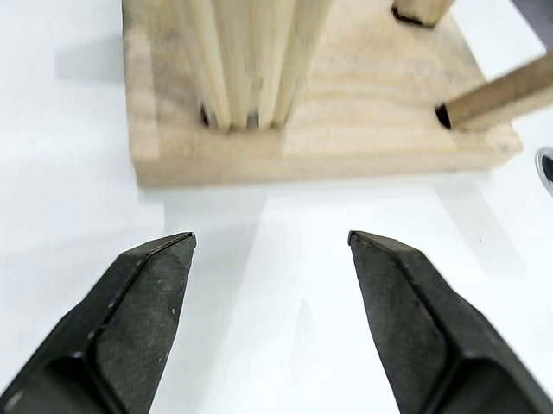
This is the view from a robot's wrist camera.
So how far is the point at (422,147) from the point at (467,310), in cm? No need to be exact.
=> approx. 12cm
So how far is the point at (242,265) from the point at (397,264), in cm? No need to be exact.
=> approx. 8cm
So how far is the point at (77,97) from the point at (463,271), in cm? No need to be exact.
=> approx. 24cm
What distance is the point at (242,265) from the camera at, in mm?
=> approx. 127mm
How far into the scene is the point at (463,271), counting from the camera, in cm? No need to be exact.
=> approx. 17cm
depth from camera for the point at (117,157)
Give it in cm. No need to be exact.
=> approx. 13cm
